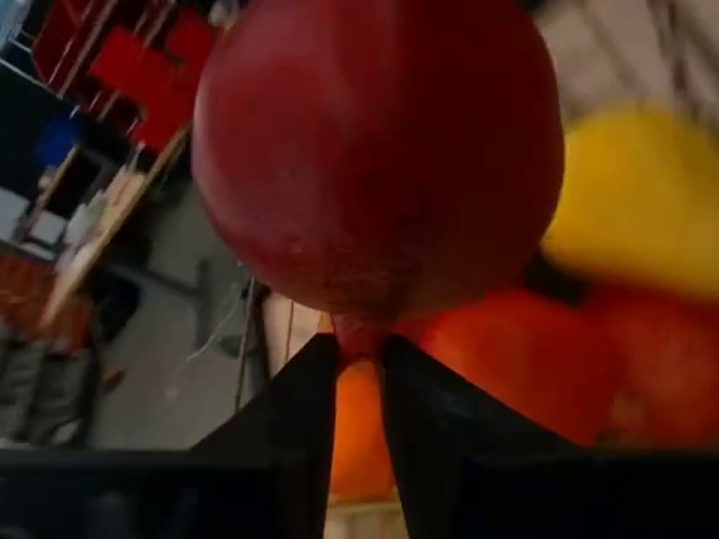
Q: Tell me which of point [258, 324] and point [138, 99] is more distant from the lens.
A. point [138, 99]
B. point [258, 324]
A: A.
Q: Work out which of point [493, 388] and point [357, 396] is closer to the camera.
A. point [357, 396]
B. point [493, 388]
A: B.
Q: Say whether point [423, 487] is located less than 0.053 m from the camera that shot this.
A. No
B. Yes
A: A.
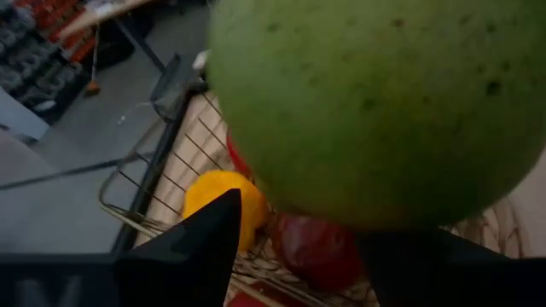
Q: Tell me which of point [31, 221] and point [73, 122] is more distant from the lens.
A. point [73, 122]
B. point [31, 221]
A: A.
Q: Work out which of point [139, 237] and point [249, 26] is closer to the camera.
A. point [139, 237]
B. point [249, 26]
A: B.
Q: Say whether point [182, 49] is located less than 4.4 m from the camera that shot this.
A. No
B. Yes
A: B.
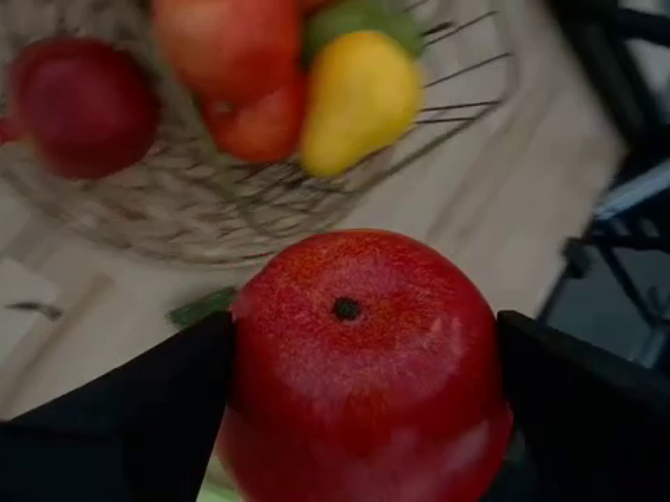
Q: Tell me which of point [628, 183] and point [300, 424] is more distant from the lens.
A. point [300, 424]
B. point [628, 183]
A: B.
Q: Work out which of point [395, 368] and point [582, 338] is closer to the camera.
A. point [582, 338]
B. point [395, 368]
A: B.
Q: Say whether point [472, 180] is located less than 0.73 m from the camera that shot this.
A. Yes
B. No
A: A.
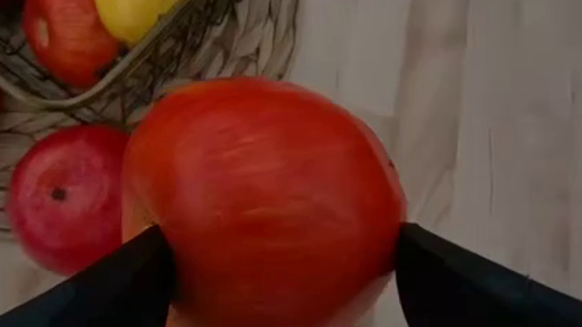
Q: Work out which of point [504, 316] and point [218, 10] is closer to the camera.
A. point [504, 316]
B. point [218, 10]
A: A.
Q: Say whether point [76, 213] is located less than 0.09 m from the camera that shot this.
A. Yes
B. No
A: B.
